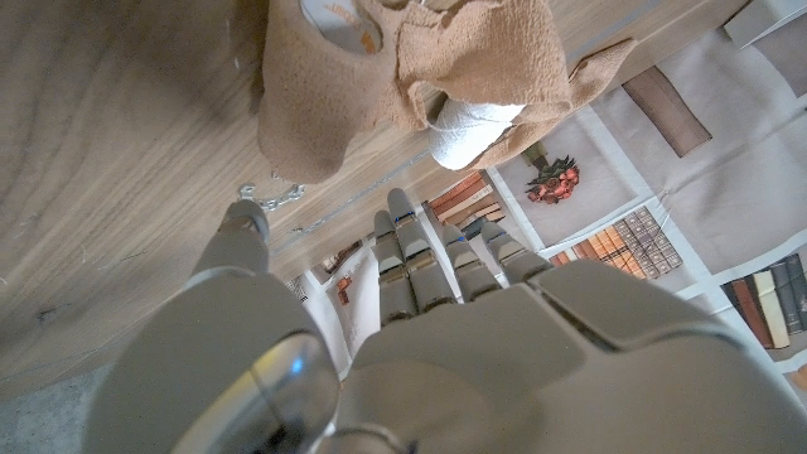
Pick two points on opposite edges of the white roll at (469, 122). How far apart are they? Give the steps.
Real span ≈ 4.7 cm
Opposite edges: (449, 100), (489, 143)
Span in the image = √((489 − 449)² + (143 − 100)²) = 59 px
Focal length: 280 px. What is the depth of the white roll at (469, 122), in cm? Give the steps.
Depth = focal length × real span ÷ span in the image = 280 × 4.7 ÷ 59 = 22.3 cm
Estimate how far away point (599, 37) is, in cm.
28.2
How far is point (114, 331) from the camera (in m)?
0.42
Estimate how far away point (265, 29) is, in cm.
12.0
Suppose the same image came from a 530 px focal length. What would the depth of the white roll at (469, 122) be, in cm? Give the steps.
Depth = focal length × real span ÷ span in the image = 530 × 4.7 ÷ 59 = 42.2 cm
